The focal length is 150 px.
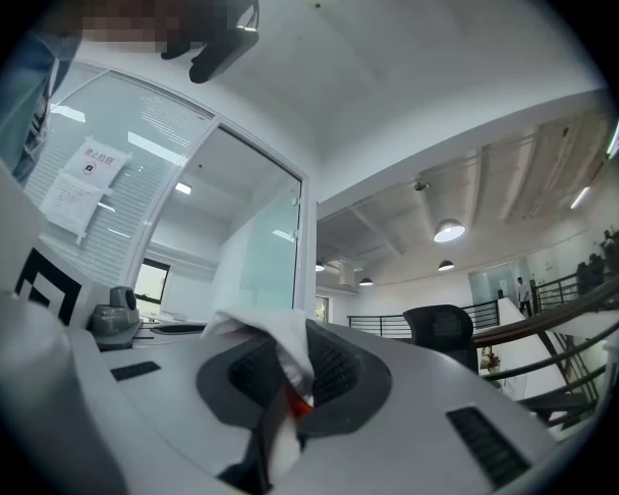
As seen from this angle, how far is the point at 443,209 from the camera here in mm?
3646

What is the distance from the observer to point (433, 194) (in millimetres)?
3228

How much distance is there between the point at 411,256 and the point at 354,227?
3.143 meters

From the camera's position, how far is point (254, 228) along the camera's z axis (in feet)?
6.535

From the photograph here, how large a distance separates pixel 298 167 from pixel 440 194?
394.7 cm

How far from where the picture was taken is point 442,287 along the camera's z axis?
4.641 meters

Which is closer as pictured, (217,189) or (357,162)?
(357,162)

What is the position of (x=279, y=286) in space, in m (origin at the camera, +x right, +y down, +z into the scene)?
(-0.240, 0.316, 1.204)

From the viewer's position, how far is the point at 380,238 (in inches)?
197.65

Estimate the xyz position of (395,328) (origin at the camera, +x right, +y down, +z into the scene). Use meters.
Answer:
(3.477, 3.268, 5.406)

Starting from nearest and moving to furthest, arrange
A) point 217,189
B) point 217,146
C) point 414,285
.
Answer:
point 217,146, point 217,189, point 414,285

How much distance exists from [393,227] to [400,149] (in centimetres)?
395.7

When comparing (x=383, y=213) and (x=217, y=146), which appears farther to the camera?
(x=383, y=213)

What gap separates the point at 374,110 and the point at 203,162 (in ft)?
9.420

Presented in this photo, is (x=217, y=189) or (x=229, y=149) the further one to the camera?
(x=217, y=189)

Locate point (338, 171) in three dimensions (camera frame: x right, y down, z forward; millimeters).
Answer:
(307, -789, 1493)

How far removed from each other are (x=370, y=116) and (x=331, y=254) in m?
4.341

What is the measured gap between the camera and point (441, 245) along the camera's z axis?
4.908m

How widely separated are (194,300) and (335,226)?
4.126 m

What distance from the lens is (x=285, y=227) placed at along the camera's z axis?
1.412 m

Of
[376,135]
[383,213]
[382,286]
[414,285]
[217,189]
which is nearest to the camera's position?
[376,135]

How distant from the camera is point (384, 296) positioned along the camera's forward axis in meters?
6.026

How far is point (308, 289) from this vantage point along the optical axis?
1.113m
